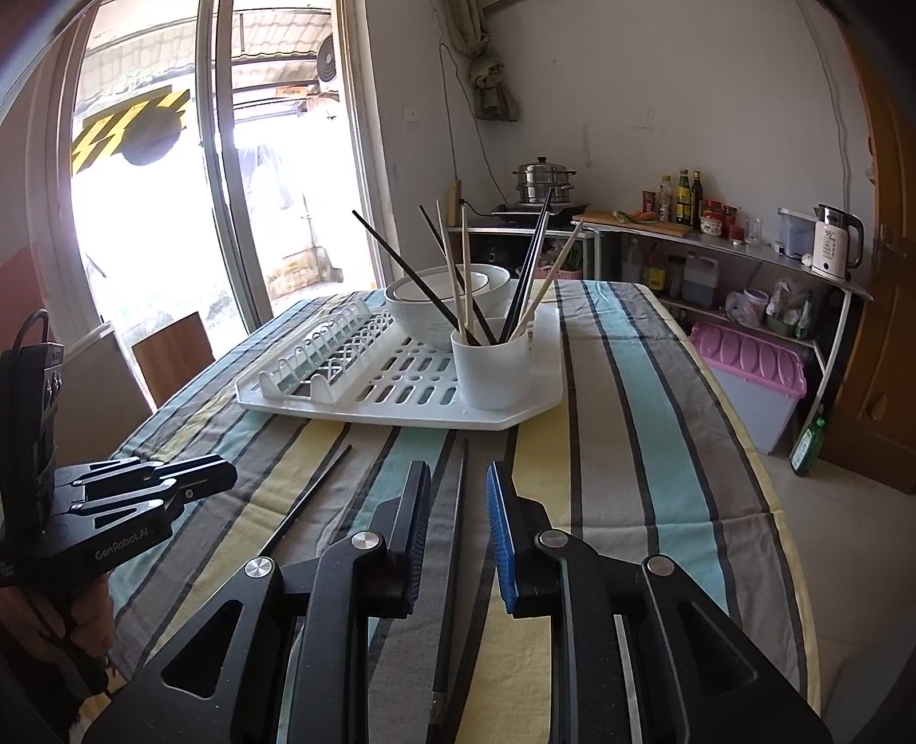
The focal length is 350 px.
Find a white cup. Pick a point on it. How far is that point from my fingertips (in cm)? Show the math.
Where the fingertips would meet: pixel (458, 481), depth ≈ 12.9 cm
White cup: pixel (494, 375), depth ≈ 28.9 cm
Ahead = object depth - fingertip depth = 28.9 - 12.9 = 16.0 cm
Right of the fingertips ≈ 3.1 cm
Down from the fingertips ≈ -4.4 cm
Straight-line distance = sqrt(ahead^2 + right^2 + down^2) = sqrt(16.0^2 + 3.1^2 + (-4.4)^2) = 16.9 cm
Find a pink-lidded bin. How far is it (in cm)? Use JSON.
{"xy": [745, 355], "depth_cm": 99.9}
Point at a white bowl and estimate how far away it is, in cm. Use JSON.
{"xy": [421, 321], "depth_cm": 37.9}
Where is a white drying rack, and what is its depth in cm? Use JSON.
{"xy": [386, 383], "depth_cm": 37.5}
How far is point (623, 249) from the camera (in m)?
1.362
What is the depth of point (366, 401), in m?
0.347
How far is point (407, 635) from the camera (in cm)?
15.8
